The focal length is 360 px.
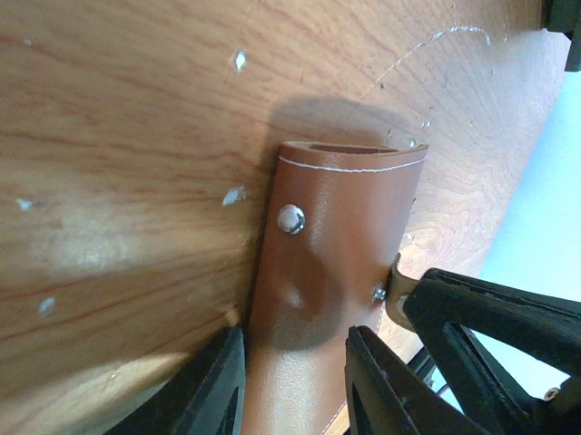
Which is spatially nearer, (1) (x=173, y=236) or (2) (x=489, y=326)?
(1) (x=173, y=236)

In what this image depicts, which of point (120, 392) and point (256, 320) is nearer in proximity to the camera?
point (120, 392)

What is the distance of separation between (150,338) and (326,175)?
5.1cm

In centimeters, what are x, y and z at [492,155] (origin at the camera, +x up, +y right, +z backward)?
(5.3, 17.2, -29.6)

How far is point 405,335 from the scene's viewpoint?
29.2 centimetres

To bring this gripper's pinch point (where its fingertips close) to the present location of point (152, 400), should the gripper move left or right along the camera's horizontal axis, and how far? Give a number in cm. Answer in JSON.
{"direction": "left", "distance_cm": 2.4}

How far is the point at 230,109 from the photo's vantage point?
0.068m

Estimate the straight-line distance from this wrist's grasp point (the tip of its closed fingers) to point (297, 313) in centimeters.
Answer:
1.1

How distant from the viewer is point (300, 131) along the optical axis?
0.087 metres

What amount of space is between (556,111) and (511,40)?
0.468m

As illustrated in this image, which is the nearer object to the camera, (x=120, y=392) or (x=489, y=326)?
(x=120, y=392)

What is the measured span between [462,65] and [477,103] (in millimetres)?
51

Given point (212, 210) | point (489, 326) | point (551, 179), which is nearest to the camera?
point (212, 210)

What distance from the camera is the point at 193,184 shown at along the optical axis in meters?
0.068

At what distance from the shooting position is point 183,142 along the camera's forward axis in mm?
63

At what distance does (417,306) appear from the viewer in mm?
123

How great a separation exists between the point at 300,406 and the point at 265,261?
0.050 meters

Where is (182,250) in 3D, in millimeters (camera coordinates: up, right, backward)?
(-7, -21, -73)

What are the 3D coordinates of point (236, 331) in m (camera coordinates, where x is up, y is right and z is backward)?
(-0.028, -0.013, -0.089)

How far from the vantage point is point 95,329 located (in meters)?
0.063

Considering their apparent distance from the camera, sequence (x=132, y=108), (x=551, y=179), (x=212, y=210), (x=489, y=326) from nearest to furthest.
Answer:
(x=132, y=108), (x=212, y=210), (x=489, y=326), (x=551, y=179)

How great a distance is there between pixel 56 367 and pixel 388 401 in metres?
0.057

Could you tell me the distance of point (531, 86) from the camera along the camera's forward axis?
320mm

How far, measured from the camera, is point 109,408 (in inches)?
2.86

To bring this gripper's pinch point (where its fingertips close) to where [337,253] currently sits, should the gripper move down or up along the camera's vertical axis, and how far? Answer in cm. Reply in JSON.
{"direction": "up", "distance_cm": 2.6}

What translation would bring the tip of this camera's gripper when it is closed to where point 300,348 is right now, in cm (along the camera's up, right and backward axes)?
(-0.1, 0.2, -0.2)

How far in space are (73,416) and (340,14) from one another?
0.334 ft
